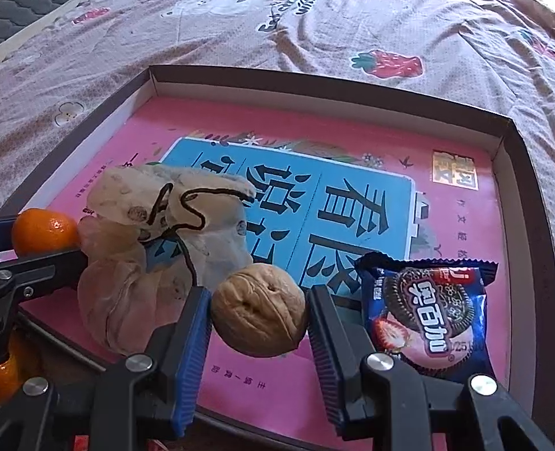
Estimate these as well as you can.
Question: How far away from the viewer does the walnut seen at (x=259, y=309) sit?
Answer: around 10.9 cm

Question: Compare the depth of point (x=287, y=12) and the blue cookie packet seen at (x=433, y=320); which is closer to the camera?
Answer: the blue cookie packet seen at (x=433, y=320)

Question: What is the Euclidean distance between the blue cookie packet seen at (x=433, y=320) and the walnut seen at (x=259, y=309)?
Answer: around 6.9 cm

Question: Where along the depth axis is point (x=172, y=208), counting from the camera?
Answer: around 14.3 cm

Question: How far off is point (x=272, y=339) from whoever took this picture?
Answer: around 10.7 cm

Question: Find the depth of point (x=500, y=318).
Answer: around 14.5 cm

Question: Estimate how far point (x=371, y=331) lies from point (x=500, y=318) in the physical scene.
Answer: around 7.8 cm

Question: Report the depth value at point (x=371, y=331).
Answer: around 12.6 cm

